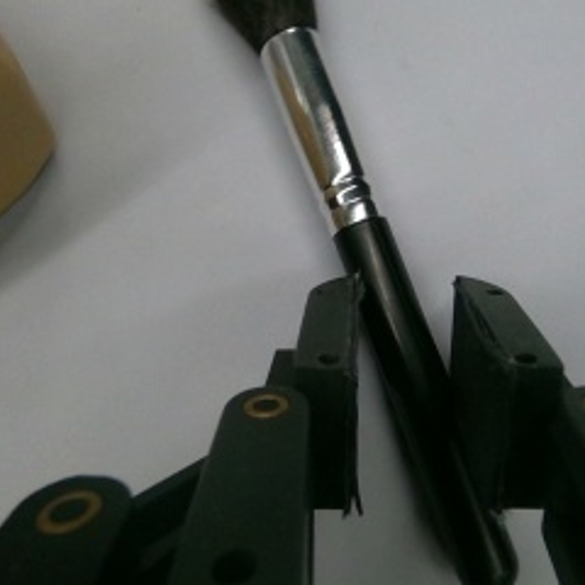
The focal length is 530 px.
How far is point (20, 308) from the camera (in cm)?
11.2
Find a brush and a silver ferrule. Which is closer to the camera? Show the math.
Brush: at (427, 444), depth ≈ 8.7 cm
Silver ferrule: at (291, 57), depth ≈ 11.5 cm
Comparison: 8.7 < 11.5
Closer: brush
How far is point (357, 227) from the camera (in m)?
0.095
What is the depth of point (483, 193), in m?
0.117
